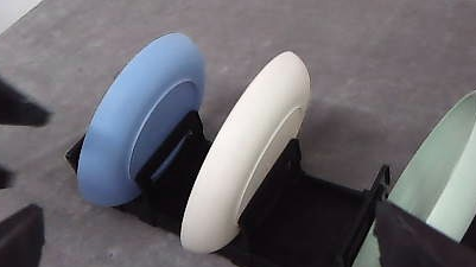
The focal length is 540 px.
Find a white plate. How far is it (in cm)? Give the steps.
Position in the image: (265, 118)
Edge pixels: (188, 248), (301, 61)
Size in the image = sqrt((301 - 188)^2 + (248 - 61)^2) = 218 px
True size: about 18.5 cm
Distance from the camera = focal length * true size / size in the image = 540 * 18.5 / 218 = 45.8 cm
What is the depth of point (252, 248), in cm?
50.2
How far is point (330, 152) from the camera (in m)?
0.597
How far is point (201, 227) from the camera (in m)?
0.430
